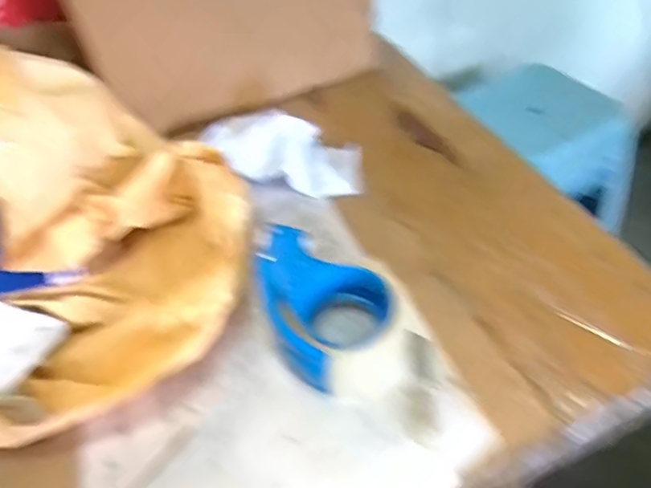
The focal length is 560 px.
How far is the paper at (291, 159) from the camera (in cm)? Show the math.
Opposite edges: (199, 135), (363, 180)
True span ~ 20.1 cm
Apparent span = sqrt((363 - 199)**2 + (180 - 135)**2) = 170 px
Depth = focal length * true span / apparent span = 560 * 20.1 / 170 = 66.2 cm
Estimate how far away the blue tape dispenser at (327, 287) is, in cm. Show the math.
Opposite edges: (257, 253), (385, 327)
True span ~ 13.1 cm
Apparent span = sqrt((385 - 257)**2 + (327 - 253)**2) = 148 px
Depth = focal length * true span / apparent span = 560 * 13.1 / 148 = 49.6 cm
